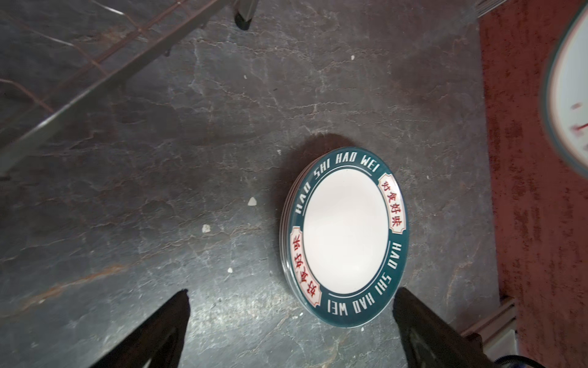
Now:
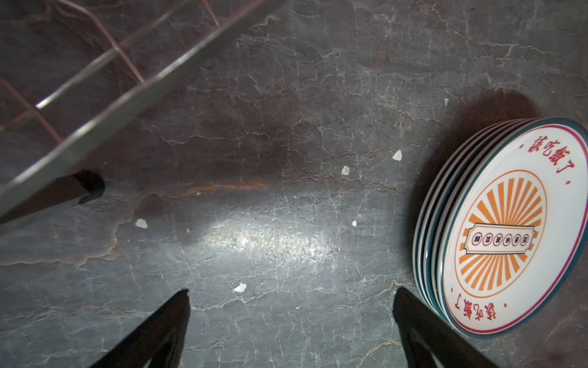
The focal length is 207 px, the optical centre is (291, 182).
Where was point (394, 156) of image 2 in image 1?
[249, 203]
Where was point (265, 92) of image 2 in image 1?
[104, 188]
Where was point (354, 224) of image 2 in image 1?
[229, 270]
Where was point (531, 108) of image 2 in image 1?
[349, 139]
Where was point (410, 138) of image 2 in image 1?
[259, 186]
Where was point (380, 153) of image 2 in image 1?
[235, 204]
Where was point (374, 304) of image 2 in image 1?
[276, 338]
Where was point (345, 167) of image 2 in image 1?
[205, 226]
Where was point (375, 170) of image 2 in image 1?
[234, 219]
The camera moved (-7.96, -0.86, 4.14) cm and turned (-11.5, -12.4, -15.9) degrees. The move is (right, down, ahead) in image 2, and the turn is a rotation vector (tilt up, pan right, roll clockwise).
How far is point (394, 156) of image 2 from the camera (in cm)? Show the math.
Match in image 1: (249, 203)
Lens distortion: small
Without the rotation = (249, 203) rotated by (11.5, 12.4, 15.9) degrees = (296, 156)
Disparity in x = 296 - 394 = -98 px
Pixels from centre = 296 - 291 = 5 px
Depth = (focal length * move right - pixels from centre * move ahead) / disparity = (207 * (-7.96) - 5 * 4.14) / (-98) = (-1647.72 - 20.7) / (-98) = -1668.42 / (-98) = 17.0 cm
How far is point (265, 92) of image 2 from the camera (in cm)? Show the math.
Match in image 1: (104, 188)
Lens distortion: small
Without the rotation = (104, 188) rotated by (11.5, 12.4, 15.9) degrees = (178, 108)
Disparity in x = 178 - 265 = -87 px
Pixels from centre = 178 - 291 = -113 px
Depth = (focal length * move right - pixels from centre * move ahead) / disparity = (207 * (-7.96) - (-113) * 4.14) / (-87) = (-1647.72 - (-467.82)) / (-87) = -1179.9 / (-87) = 13.6 cm
